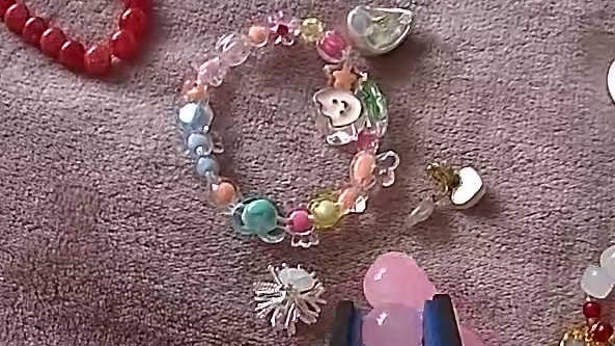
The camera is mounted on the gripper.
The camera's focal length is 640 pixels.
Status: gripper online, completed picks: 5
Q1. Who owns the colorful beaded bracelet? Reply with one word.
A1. Unknown

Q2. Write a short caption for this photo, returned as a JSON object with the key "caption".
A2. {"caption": "Colorful beaded bracelet and small charms laid out on a soft mauve cloth"}

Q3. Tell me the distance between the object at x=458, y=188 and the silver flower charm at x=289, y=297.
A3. About 2.6in

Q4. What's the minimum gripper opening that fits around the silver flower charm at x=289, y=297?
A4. About 0.8in

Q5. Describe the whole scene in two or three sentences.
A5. Several pieces of beaded jewelry and small charms are spread out on a soft, mauve-grey fabric. A multicolored bracelet forms a ring near the middle, with a string of red beads at the upper left and white and red beads at the right edge. At the bottom, a dark blue gripper is next to rounded, glossy pink shapes.

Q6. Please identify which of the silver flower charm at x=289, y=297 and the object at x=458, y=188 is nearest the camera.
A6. The silver flower charm

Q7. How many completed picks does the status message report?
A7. 5 picks

